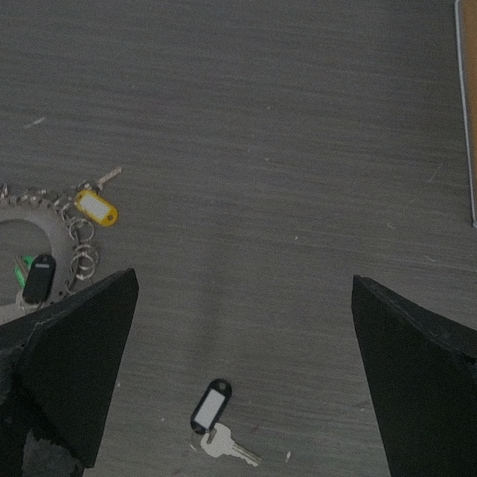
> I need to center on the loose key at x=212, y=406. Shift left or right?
left
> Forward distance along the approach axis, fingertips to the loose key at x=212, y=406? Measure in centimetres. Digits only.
2.0
